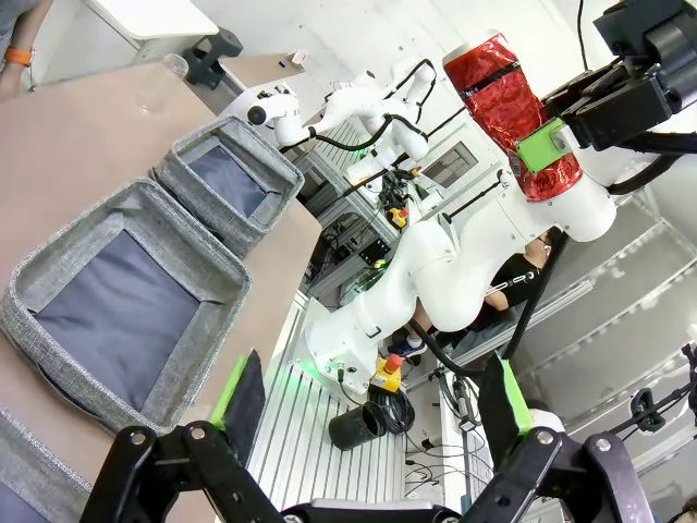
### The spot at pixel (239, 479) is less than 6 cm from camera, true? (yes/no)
No.

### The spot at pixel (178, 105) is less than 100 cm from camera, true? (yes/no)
Yes.

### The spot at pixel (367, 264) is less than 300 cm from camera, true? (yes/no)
Yes.

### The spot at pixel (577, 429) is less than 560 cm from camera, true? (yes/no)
Yes.

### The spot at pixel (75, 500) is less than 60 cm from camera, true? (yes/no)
Yes.

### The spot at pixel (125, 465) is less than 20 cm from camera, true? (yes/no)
Yes.

